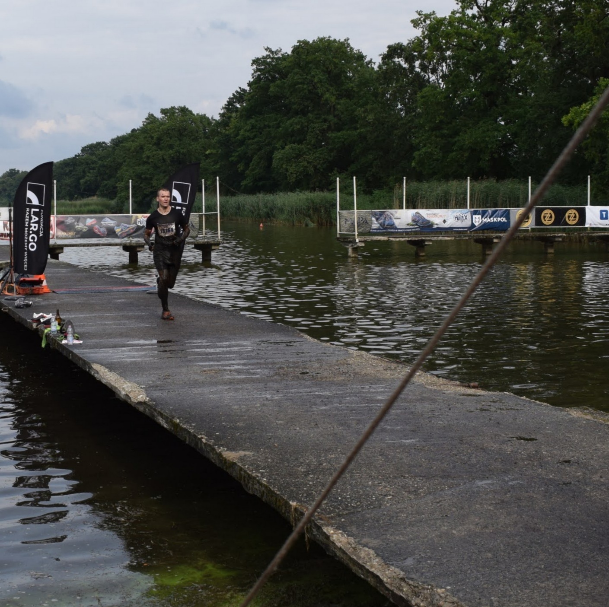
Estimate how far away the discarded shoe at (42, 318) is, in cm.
1161.7
